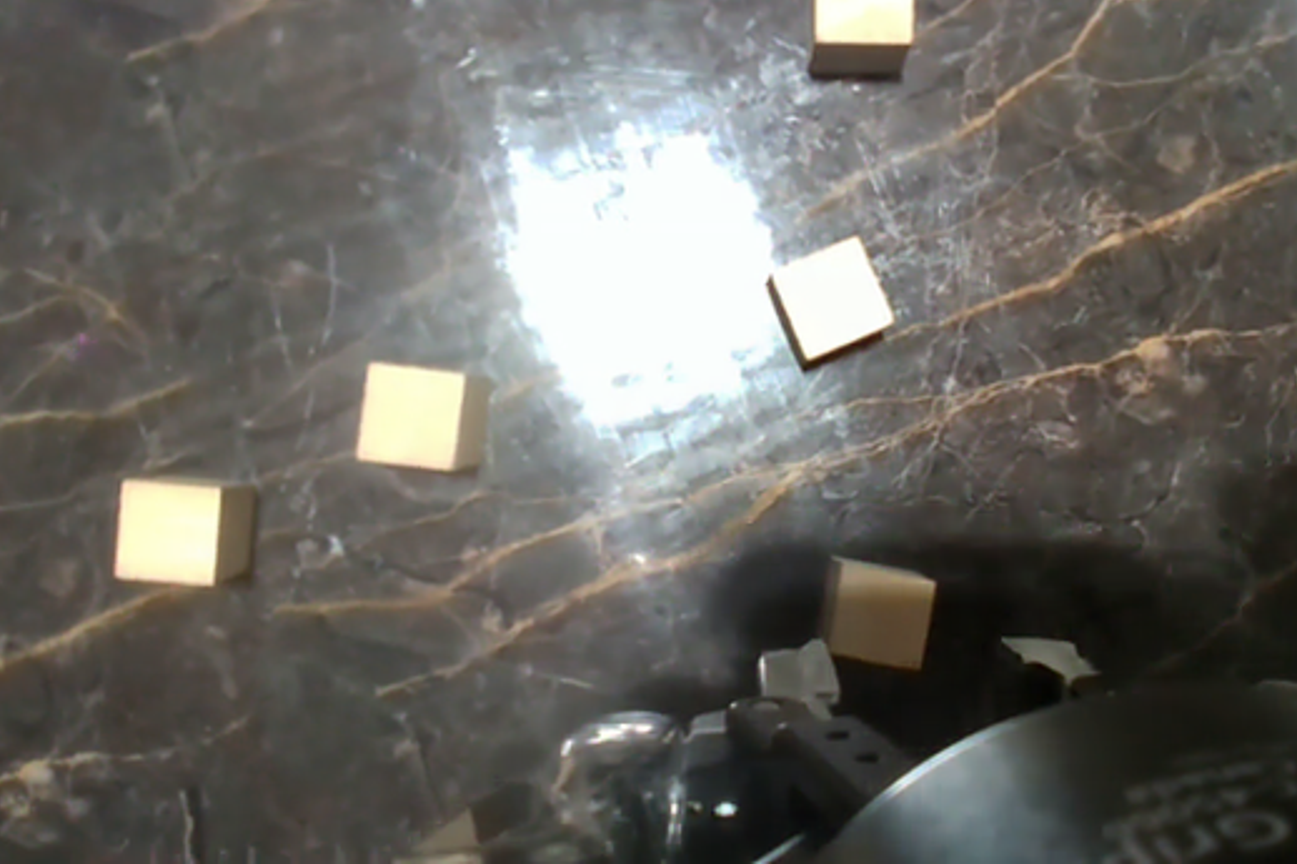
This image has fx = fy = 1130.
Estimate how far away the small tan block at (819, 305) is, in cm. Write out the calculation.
Physical span: about 2.0 cm
Endpoints: (786, 320), (877, 280)
Apparent span = sqrt((877 - 786)^2 + (320 - 280)^2) = 99 px
Depth = focal length * physical span / apparent span = 1130 * 2.0 / 99 = 22.8 cm
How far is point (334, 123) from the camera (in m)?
0.244
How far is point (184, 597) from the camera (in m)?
0.244
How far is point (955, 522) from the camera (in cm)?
24.7
